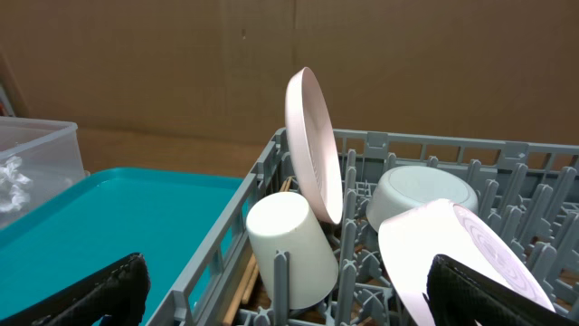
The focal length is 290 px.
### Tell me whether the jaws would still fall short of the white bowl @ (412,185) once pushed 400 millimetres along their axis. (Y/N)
N

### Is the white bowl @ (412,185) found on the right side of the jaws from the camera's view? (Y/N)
Y

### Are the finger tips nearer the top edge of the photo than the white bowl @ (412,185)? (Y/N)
N

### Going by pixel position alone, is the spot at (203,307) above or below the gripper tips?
below

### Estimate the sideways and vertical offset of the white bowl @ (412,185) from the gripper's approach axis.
right 132 millimetres, then down 80 millimetres

